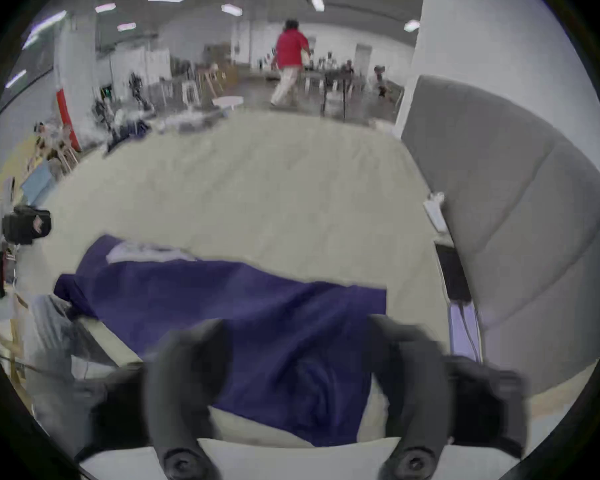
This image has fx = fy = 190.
How far off is point (450,242) from whoever took this picture?
=> 39.0 cm.
When you look at this picture and think about how far things are from the camera, which would you say is nearer, point (437,125) or point (366,138)?
=> point (437,125)
Depth of point (381,196) minus depth of point (250,211)?
=> I'd say 8.1 cm.
Say whether point (427,143) is located less than 100 cm from the camera that shot this. True or false?
=> True
How much is the distance from point (366,138) to point (450,242)?
=> Around 62.9 cm.
Tell me the distance between point (381,196) and point (427,143).
=> About 33.1 cm, straight-line.
Measure the straight-line distance from point (250,211) to point (270,195).
=> 7.2 cm or so.
